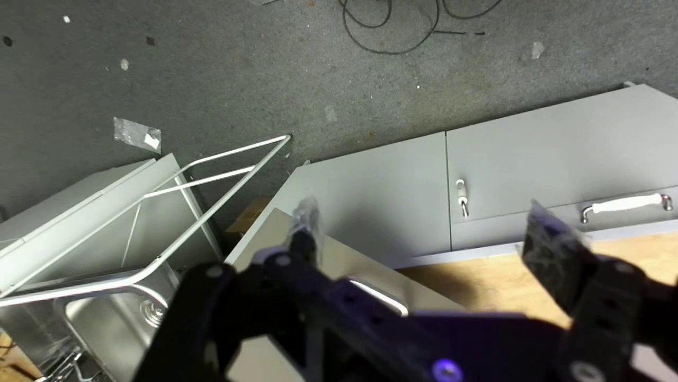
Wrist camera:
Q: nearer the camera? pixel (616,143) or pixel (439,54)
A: pixel (616,143)
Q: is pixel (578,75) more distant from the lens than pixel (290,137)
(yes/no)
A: no
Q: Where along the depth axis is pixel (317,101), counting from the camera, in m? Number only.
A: 1.68
